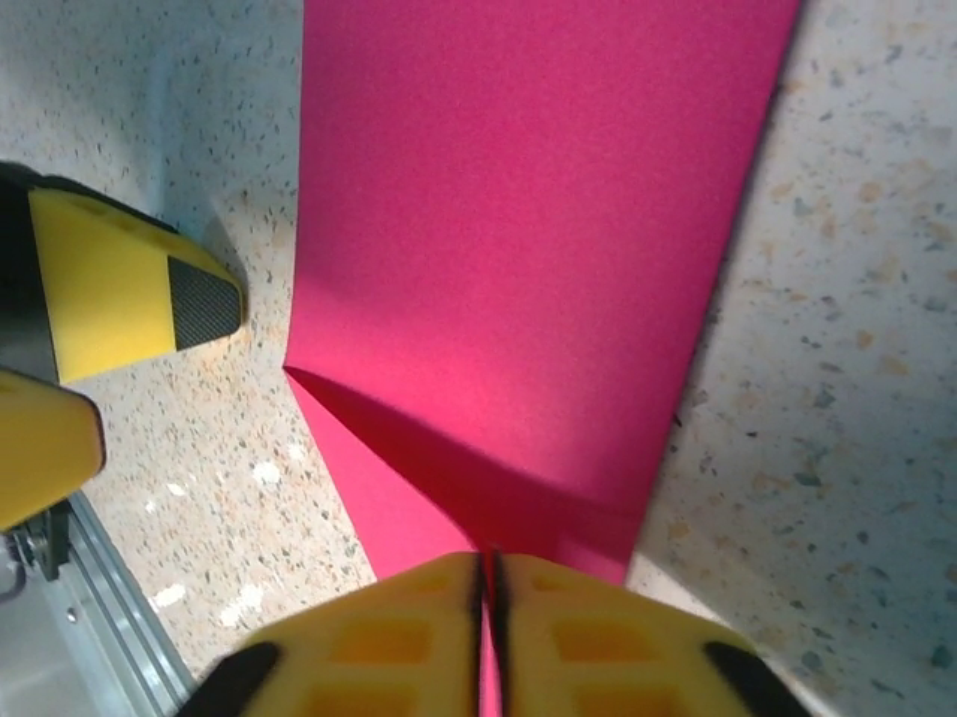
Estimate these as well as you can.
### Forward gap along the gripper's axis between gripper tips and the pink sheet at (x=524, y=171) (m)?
0.037 m from the fingertips.

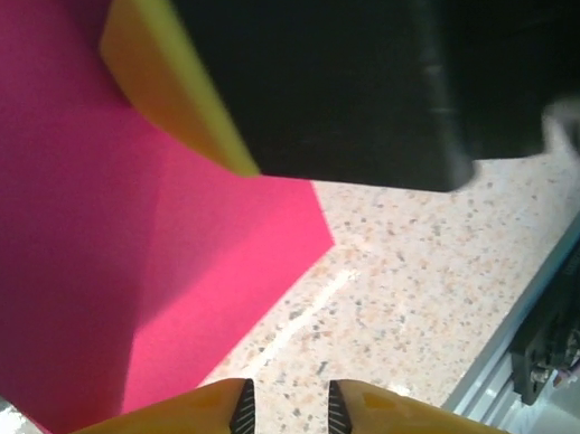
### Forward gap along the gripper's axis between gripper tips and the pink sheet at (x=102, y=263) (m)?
0.017 m from the fingertips.

